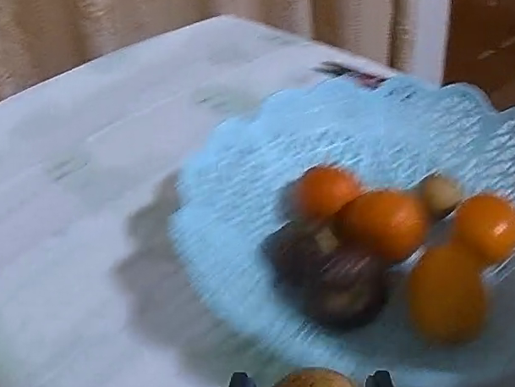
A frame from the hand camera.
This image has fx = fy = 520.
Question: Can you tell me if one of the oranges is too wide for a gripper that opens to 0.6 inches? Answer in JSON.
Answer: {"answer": true}

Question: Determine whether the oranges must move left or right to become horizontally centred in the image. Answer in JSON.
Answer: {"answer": "left"}

